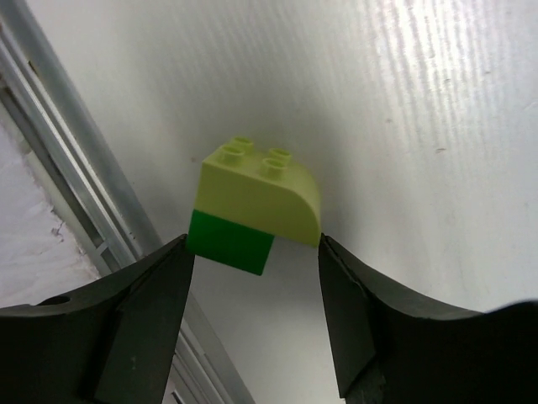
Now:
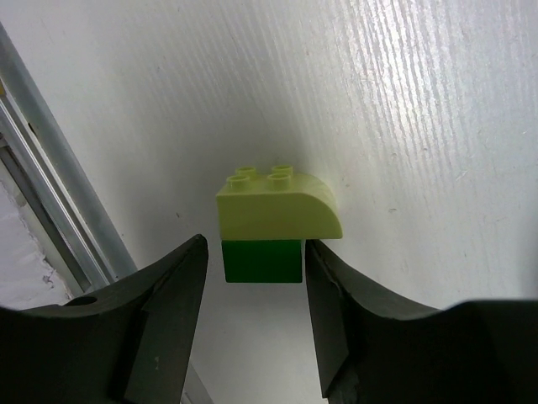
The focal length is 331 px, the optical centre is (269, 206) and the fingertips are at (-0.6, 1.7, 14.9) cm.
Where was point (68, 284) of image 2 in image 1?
[79, 237]
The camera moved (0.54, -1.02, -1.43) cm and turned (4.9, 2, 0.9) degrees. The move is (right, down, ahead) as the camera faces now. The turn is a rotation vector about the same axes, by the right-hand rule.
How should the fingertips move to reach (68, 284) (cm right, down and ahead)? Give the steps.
Same point in image 1: (79, 237)
Lens distortion: small
Corrected for the turn = (79, 237) rotated by (-4.9, -2, -0.9) degrees = (62, 270)
Shift in y = 270 - 284 = -14 px
Pixels from centre = 270 - 206 = 64 px
Depth = (focal length * move down - pixels from centre * move ahead) / shift = (331 * (-1.02) - 64 * (-1.43)) / (-14) = (-337.62 - (-91.52)) / (-14) = -246.1 / (-14) = 17.6 cm
Right of the camera = (x - centre x) * depth / focal length = (68 - 269) * 17.6 / 331 = -10.7 cm
Down from the camera = (y - centre y) * depth / focal length = (284 - 206) * 17.6 / 331 = 4.1 cm
From the fingertips = (right, down, depth) - fingertips = (-10.7, 4.1, 17.6) - (-0.6, 1.7, 14.9) = (-10.1, 2.4, 2.7) cm
Between the fingers? no
